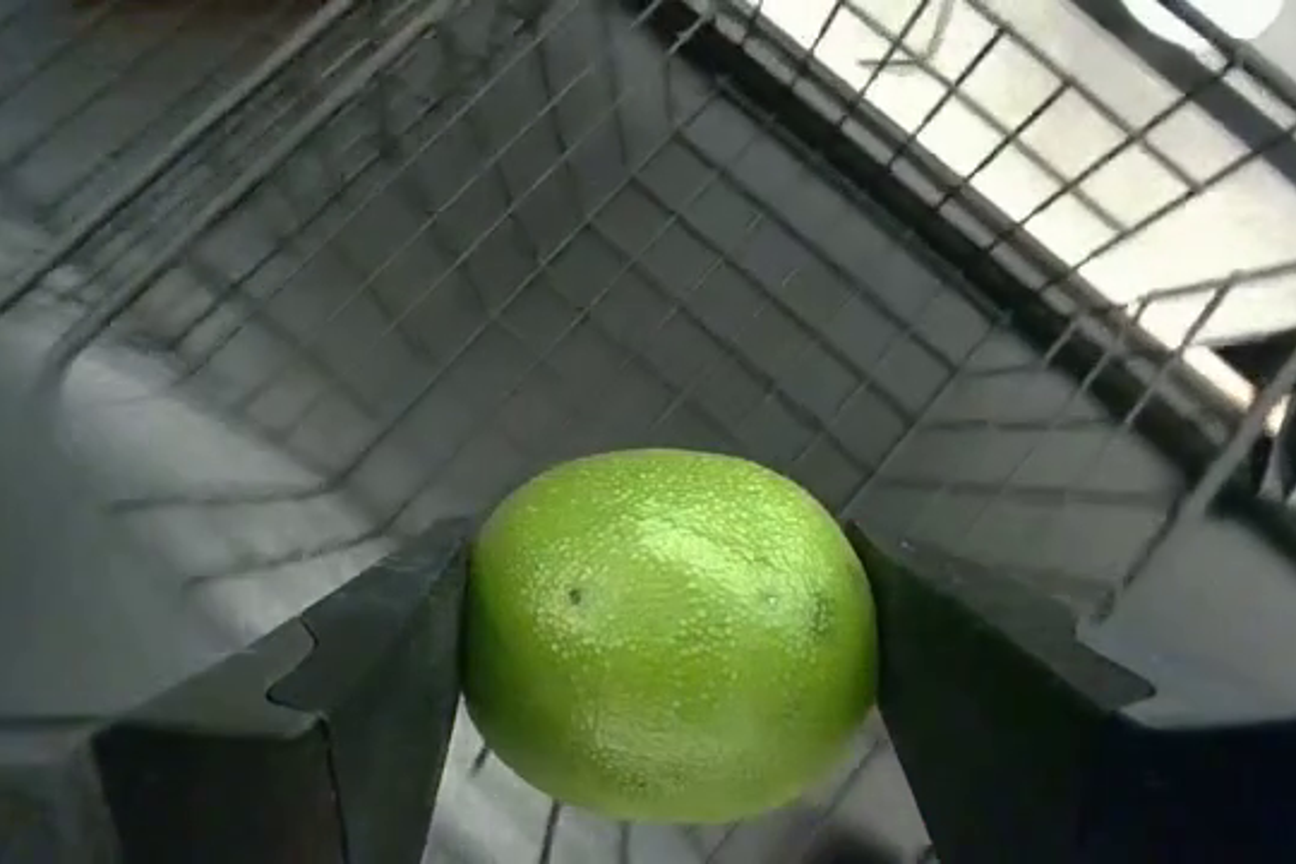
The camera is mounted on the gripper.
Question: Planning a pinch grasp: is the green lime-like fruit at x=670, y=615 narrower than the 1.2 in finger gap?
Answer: No.

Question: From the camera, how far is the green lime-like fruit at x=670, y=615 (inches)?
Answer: Maybe 3.3 in.

